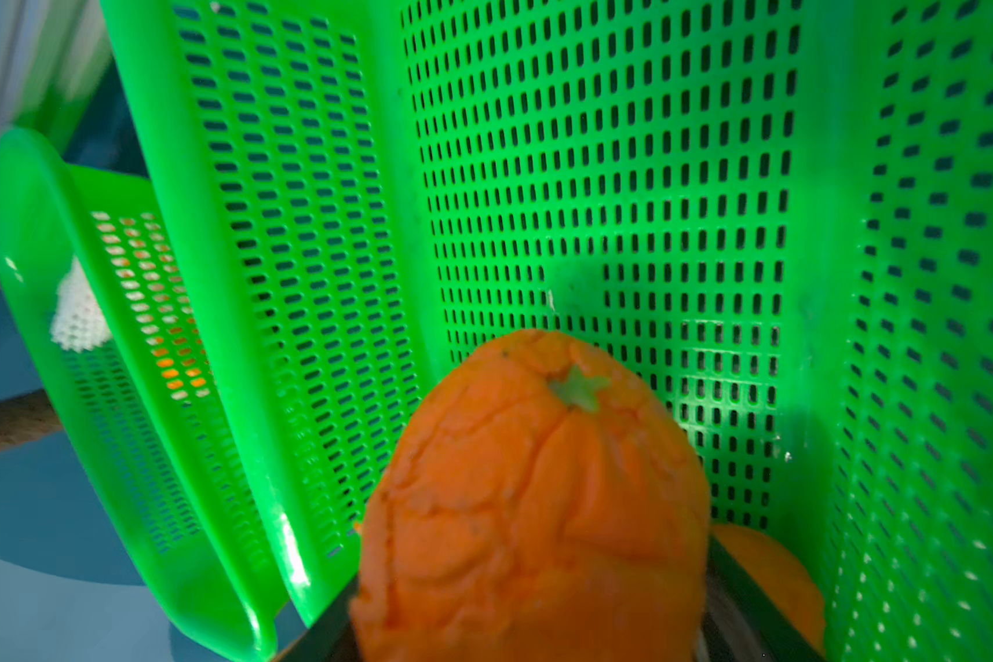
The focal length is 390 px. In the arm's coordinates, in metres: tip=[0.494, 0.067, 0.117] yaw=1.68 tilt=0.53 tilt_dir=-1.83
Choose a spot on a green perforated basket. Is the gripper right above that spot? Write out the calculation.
Green perforated basket: at (779, 194)
Where the gripper would land: (643, 389)
Error right in the image ≈ 0.041 m
Error up in the image ≈ 0.078 m
Image right, in the arm's axes = (cos(yaw), sin(yaw)) = (cos(1.68), sin(1.68)) = (-0.109, 0.994)
Image up, in the arm's axes = (-sin(yaw), cos(yaw)) = (-0.994, -0.109)
Move = error right × image right + error up × image up = 0.041 × (-0.109, 0.994) + 0.078 × (-0.994, -0.109) = (-0.082, 0.032) m
New position = tip + move = (0.494, 0.067) + (-0.082, 0.032) = (0.412, 0.099) m
Length of the move = √((-0.082)² + 0.032²) = 0.088 m
Lined up (within 0.02 m)? 0.088 ≥ 0.02, so no
